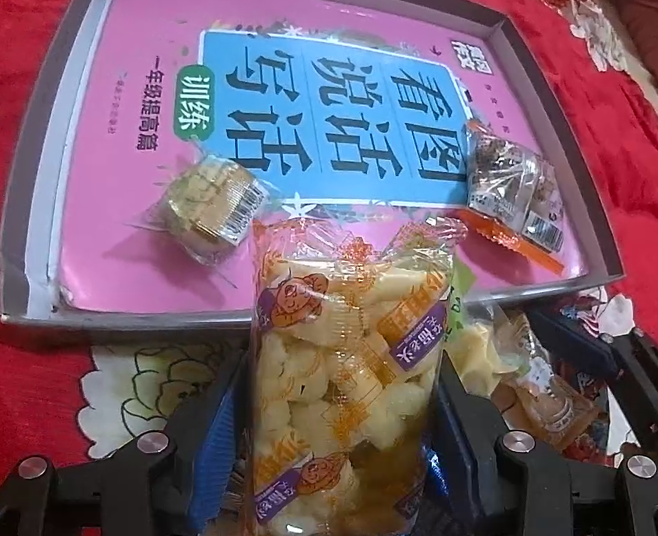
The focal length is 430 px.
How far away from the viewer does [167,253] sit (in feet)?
0.526

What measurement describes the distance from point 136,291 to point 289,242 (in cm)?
8.7

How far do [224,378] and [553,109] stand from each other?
0.273m

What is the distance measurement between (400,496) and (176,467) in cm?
5.9

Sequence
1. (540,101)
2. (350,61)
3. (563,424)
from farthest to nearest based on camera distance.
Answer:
(540,101) → (350,61) → (563,424)

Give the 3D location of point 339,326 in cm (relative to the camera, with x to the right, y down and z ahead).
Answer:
(0.2, 1.3, 9.2)

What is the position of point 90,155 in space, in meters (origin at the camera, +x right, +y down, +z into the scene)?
(-0.105, -0.048, 0.162)

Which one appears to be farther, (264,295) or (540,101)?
(540,101)

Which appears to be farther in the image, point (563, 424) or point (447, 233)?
point (563, 424)

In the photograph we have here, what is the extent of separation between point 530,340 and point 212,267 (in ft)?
0.481

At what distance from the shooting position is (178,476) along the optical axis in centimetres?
7.2

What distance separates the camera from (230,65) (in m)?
0.204

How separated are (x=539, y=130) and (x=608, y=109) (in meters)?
0.164

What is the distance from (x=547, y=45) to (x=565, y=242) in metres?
0.216

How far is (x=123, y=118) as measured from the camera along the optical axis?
0.173 m

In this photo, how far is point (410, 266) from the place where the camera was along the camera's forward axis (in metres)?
0.098

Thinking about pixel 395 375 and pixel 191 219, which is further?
pixel 191 219

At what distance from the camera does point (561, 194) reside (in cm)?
25.1

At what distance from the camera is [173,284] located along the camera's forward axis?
15.7 cm

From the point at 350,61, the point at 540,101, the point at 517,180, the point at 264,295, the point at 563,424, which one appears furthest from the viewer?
the point at 540,101

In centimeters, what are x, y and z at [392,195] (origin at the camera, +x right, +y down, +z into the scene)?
(3.2, -3.6, 20.7)

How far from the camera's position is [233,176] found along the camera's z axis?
15.6 centimetres

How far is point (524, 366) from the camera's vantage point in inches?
6.79
